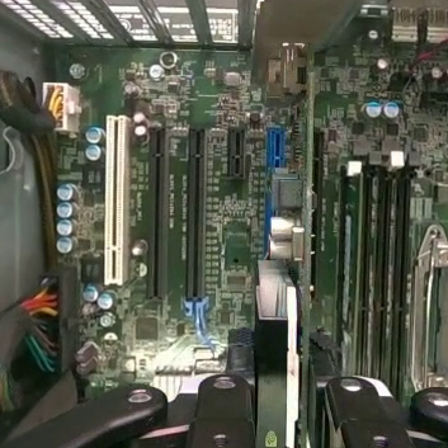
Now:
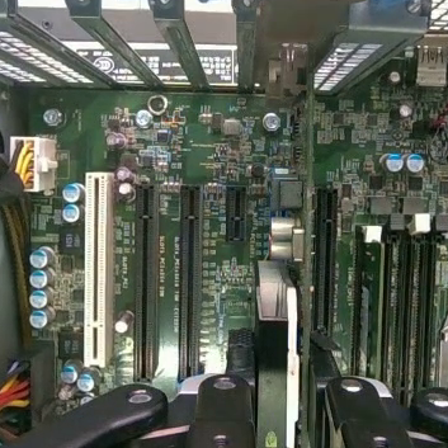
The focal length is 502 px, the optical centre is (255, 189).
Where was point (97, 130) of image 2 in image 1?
[115, 81]
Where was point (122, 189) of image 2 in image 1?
[138, 131]
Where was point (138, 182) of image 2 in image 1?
[152, 126]
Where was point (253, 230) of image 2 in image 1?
[251, 169]
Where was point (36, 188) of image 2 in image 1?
[64, 127]
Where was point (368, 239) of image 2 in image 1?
[350, 173]
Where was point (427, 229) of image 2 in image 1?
[401, 164]
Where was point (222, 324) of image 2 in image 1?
[224, 252]
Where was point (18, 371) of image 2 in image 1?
[48, 284]
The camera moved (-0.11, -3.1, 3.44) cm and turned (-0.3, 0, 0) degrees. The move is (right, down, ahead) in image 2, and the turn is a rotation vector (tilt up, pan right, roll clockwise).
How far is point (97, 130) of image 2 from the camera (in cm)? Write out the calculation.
Same point in image 1: (115, 81)
Lens distortion: small
Without the rotation = (115, 81) rotated by (0.3, 0, 0) degrees = (115, 78)
Disparity in y = 78 - 130 = -52 px
Pixels from centre = 78 - 189 = -111 px
Depth = (focal length * move down - pixels from centre * move ahead) / disparity = (502 * (-3.1) - (-111) * 3.44) / (-52) = (-1556.2 - (-381.84)) / (-52) = -1174.36 / (-52) = 22.6 cm
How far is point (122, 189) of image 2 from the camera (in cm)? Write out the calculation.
Same point in image 1: (138, 131)
Lens distortion: small
Without the rotation = (138, 131) rotated by (0.3, 0, 0) degrees = (138, 128)
Disparity in y = 128 - 189 = -61 px
Pixels from centre = 128 - 189 = -61 px
Depth = (focal length * move down - pixels from centre * move ahead) / disparity = (502 * (-3.1) - (-61) * 3.44) / (-61) = (-1556.2 - (-209.84)) / (-61) = -1346.36 / (-61) = 22.1 cm
